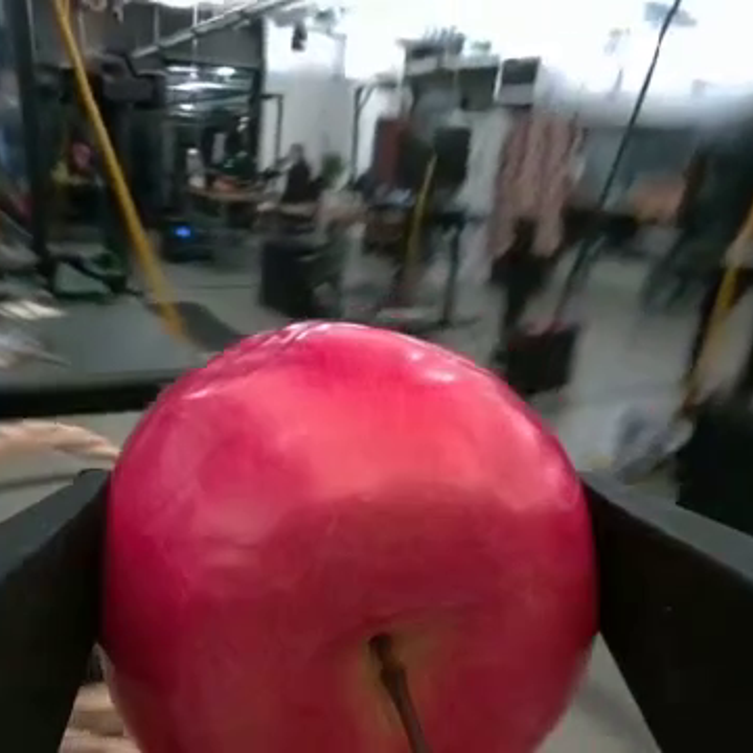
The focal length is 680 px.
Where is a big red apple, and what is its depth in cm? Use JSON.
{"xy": [350, 532], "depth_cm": 7.9}
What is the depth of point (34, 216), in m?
0.704
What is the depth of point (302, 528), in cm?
7.9
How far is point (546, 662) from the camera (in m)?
0.086
